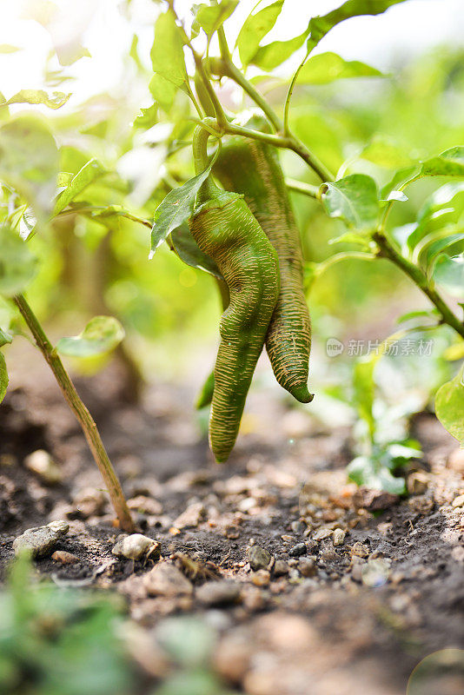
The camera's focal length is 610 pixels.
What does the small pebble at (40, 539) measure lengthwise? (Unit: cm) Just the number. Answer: 2.3
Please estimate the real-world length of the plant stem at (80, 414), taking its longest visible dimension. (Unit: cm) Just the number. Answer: 10.5
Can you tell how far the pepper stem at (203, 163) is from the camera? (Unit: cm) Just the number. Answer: 22.3
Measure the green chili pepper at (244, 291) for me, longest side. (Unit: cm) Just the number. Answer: 12.1
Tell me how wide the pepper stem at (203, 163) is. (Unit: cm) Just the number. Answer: 0.5
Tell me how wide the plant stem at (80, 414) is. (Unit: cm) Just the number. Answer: 0.5
